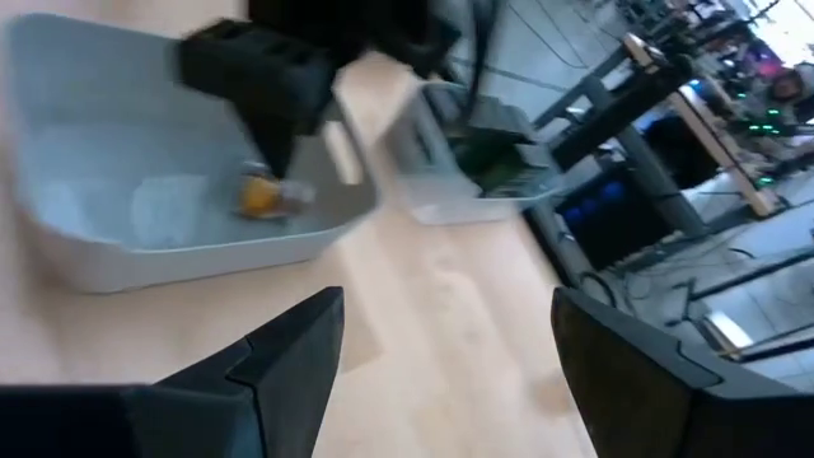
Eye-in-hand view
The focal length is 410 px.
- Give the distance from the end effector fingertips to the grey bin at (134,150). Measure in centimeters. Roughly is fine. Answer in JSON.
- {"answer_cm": 29}
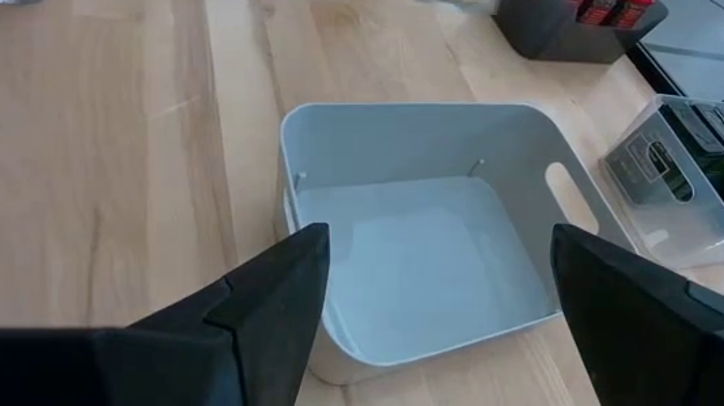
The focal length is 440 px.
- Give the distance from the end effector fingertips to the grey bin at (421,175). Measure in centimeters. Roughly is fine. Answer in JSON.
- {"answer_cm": 23}
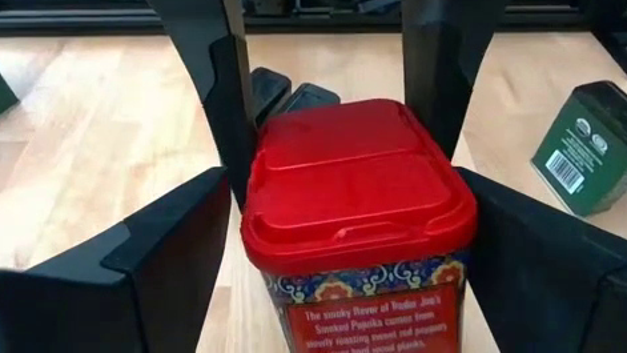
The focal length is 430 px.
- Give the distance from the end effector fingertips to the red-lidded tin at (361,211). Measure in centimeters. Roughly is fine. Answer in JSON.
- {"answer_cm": 3}
